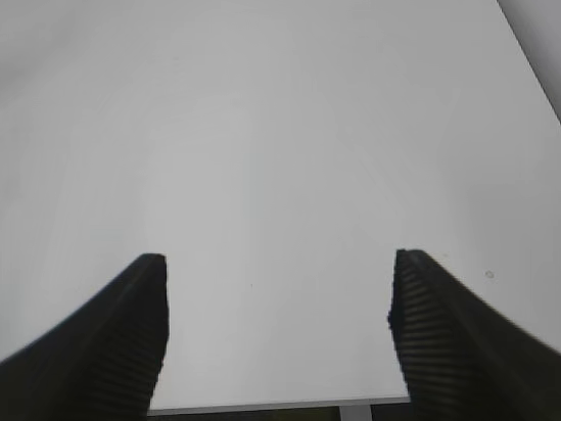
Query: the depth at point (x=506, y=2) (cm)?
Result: 63.0
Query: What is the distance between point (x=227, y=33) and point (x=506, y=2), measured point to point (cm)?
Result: 36.5
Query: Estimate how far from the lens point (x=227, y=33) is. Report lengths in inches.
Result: 21.5
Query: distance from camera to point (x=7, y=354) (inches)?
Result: 13.6
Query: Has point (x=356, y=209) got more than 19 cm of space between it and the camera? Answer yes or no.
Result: yes
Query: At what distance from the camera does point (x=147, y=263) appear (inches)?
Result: 4.3
